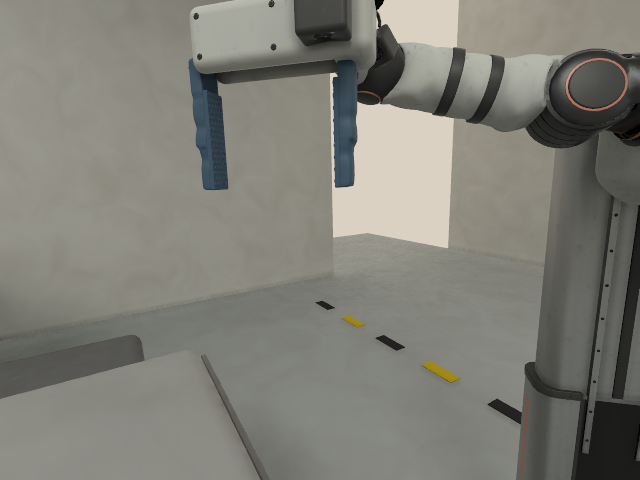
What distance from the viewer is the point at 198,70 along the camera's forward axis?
9.56 inches

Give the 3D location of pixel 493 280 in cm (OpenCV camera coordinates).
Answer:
(213.9, 49.9, 409.7)

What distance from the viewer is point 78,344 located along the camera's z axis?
271.8cm

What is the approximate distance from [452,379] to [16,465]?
6.938 feet

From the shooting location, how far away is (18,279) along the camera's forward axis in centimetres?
282.7

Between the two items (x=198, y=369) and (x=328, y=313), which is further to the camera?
(x=328, y=313)

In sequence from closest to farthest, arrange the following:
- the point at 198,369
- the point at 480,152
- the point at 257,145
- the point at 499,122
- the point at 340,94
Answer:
1. the point at 340,94
2. the point at 499,122
3. the point at 198,369
4. the point at 257,145
5. the point at 480,152

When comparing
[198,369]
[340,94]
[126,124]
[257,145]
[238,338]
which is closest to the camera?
[340,94]

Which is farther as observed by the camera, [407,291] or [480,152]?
[480,152]

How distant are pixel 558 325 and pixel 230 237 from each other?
11.267 ft

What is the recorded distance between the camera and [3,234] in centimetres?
273.8

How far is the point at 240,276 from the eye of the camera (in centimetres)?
384.5

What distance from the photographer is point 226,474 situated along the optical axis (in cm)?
51.7

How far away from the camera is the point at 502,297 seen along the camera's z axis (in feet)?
11.544

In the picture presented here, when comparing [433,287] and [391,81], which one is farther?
[433,287]

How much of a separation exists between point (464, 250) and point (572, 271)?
5.503 metres

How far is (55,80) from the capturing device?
2.772 m

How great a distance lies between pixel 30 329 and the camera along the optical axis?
291.6 centimetres

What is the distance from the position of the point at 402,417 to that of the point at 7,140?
3.552 metres

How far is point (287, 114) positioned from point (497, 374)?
10.733ft

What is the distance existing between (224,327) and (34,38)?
281.6 centimetres

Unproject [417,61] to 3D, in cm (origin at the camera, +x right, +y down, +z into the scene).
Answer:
(12.6, -23.1, 43.0)

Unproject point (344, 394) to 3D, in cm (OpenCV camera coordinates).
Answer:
(14.7, 92.9, 199.9)
